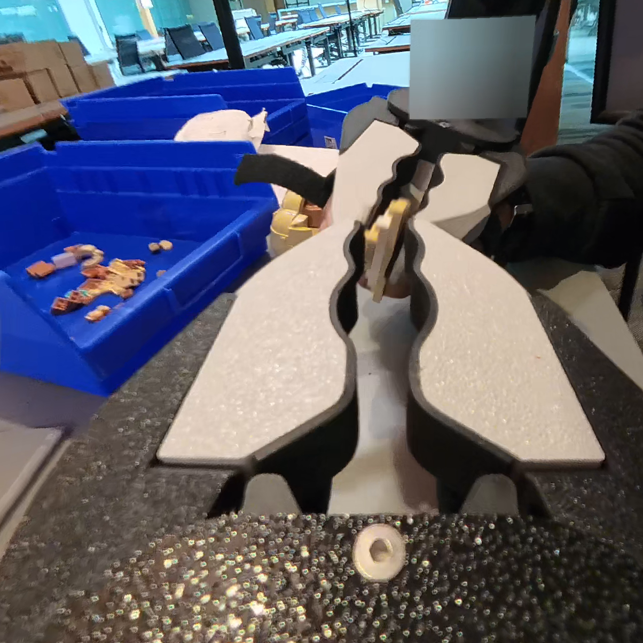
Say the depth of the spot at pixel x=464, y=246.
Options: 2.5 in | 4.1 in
4.1 in
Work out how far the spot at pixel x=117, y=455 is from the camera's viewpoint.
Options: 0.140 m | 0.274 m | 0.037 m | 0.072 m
0.072 m
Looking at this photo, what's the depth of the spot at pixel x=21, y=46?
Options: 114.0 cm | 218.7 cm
218.7 cm
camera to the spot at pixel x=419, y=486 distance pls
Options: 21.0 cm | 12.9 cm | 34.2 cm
21.0 cm
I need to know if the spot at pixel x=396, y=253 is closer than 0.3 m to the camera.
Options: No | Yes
Yes
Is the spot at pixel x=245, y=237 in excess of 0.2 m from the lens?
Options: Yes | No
Yes
